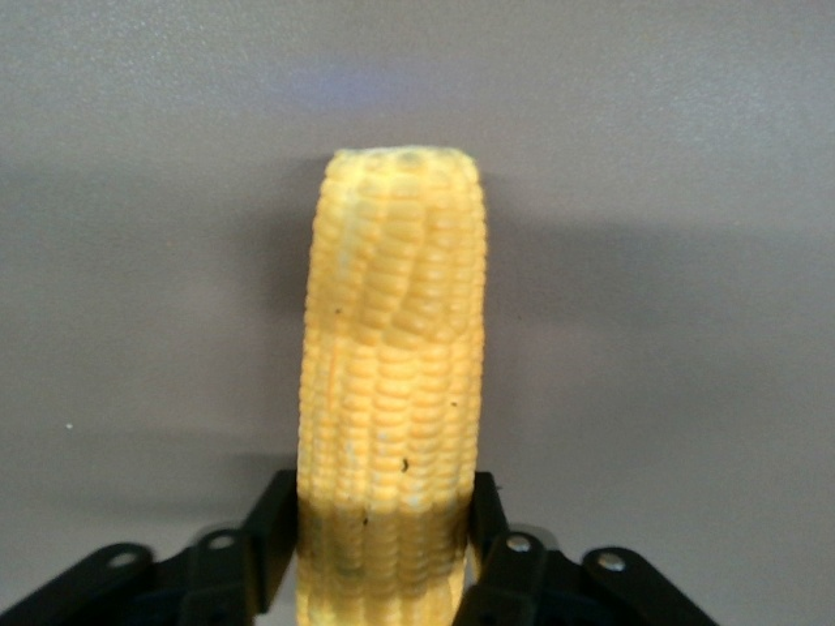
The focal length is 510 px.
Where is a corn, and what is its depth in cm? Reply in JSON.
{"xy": [389, 403], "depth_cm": 12.0}
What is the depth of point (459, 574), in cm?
14.0
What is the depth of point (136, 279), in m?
0.144
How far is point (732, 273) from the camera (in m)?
0.161
